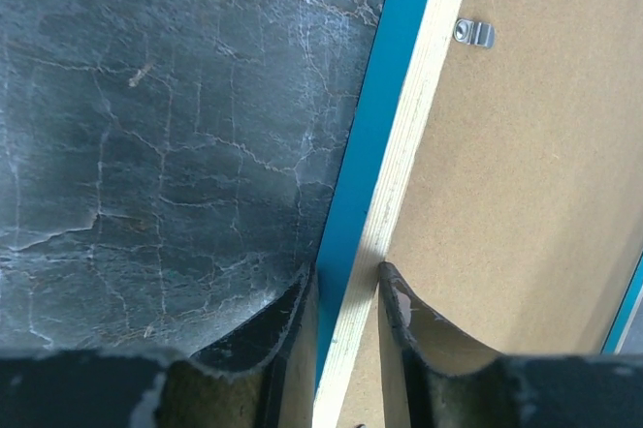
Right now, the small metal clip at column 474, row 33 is 9.8 cm from the gripper tips.
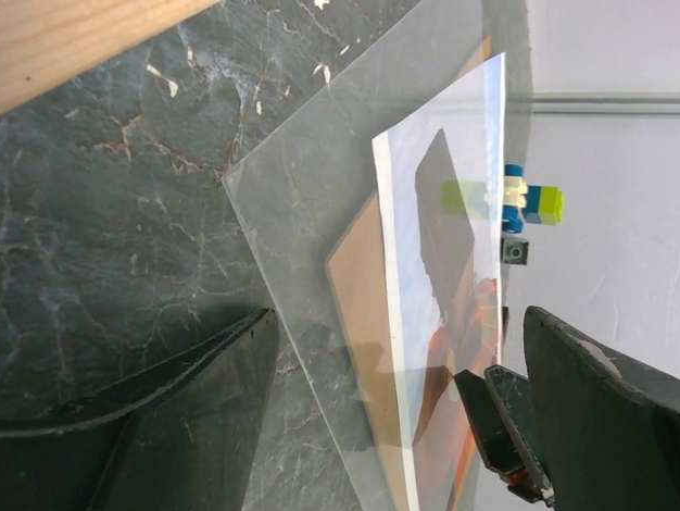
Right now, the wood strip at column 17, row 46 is 11.0 cm from the gripper tips.
